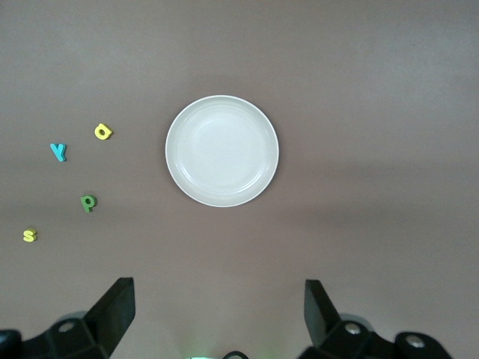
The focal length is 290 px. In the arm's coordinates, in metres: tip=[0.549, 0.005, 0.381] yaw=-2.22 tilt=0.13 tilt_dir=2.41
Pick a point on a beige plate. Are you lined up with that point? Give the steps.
Beige plate: at (221, 151)
Spot straight below the gripper: (235, 163)
Offset right in the picture ≈ -0.024 m
Offset up in the picture ≈ 0.023 m
Picture right, in the arm's axes = (cos(yaw), sin(yaw)) = (cos(-2.22), sin(-2.22)) = (-0.605, -0.797)
Picture up, in the arm's axes = (-sin(yaw), cos(yaw)) = (0.797, -0.605)
Move = offset right × picture right + offset up × picture up = -0.024 × (-0.605, -0.797) + 0.023 × (0.797, -0.605) = (0.033, 0.005) m
Target = tip + move = (0.549, 0.005) + (0.033, 0.005) = (0.582, 0.010) m
Length of the move = √(0.033² + 0.005²) = 0.033 m
Lined up (within 0.02 m)? 0.033 ≥ 0.02, so no
